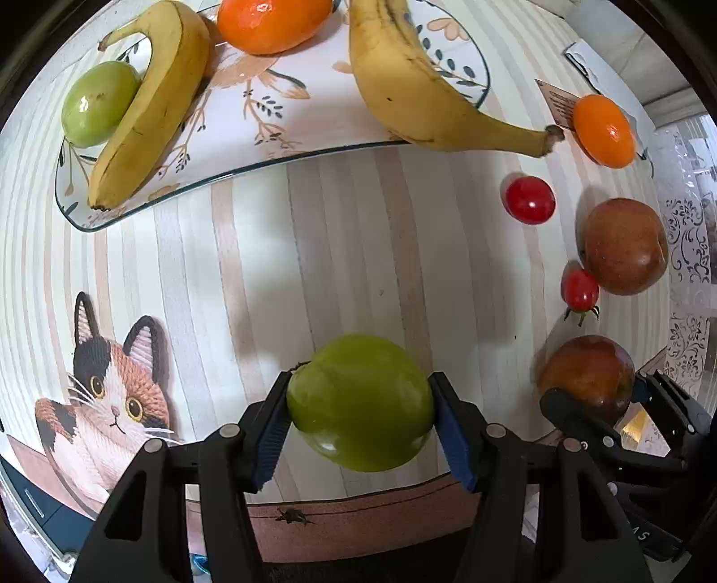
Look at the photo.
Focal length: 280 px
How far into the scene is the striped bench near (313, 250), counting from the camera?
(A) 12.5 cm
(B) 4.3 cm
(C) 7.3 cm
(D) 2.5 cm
(A) 12.5 cm
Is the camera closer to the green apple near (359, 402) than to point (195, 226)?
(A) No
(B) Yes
(B) Yes
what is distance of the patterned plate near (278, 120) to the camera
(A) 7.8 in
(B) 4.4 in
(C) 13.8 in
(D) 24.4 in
(B) 4.4 in
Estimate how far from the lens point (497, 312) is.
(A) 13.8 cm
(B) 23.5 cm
(A) 13.8 cm
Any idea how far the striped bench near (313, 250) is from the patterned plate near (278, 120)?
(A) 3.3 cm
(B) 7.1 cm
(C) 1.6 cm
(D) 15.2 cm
(B) 7.1 cm
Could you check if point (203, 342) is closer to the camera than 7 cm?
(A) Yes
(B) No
(B) No
